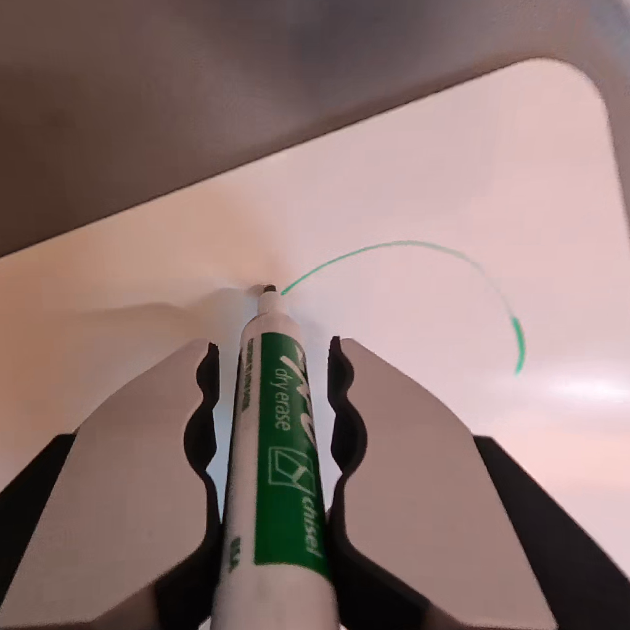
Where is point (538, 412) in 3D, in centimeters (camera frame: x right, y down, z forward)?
(7.1, 3.3, 16.2)

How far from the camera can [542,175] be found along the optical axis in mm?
159

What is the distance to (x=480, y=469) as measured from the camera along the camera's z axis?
8.5cm

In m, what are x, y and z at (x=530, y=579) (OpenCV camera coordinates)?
(0.029, 0.037, 0.066)

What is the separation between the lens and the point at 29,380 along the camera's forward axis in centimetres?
16.2

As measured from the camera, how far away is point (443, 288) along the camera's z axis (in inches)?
6.31

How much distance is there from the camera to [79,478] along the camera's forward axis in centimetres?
7.8

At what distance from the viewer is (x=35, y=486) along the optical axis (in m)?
0.076

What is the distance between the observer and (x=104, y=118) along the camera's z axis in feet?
0.522

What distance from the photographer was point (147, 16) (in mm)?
158

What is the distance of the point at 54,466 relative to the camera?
0.263 ft
